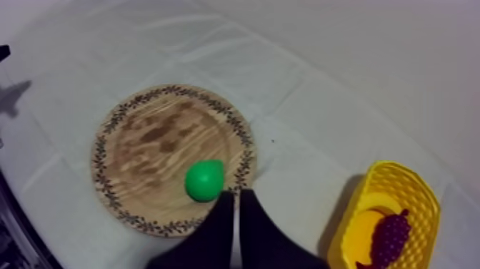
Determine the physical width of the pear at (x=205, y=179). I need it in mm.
about 62 millimetres
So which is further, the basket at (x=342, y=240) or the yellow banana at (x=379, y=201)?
the yellow banana
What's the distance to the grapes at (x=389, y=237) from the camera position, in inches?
about 17 inches
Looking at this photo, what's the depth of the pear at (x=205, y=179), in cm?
about 41 centimetres
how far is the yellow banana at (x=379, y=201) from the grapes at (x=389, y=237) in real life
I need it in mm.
about 69 millimetres
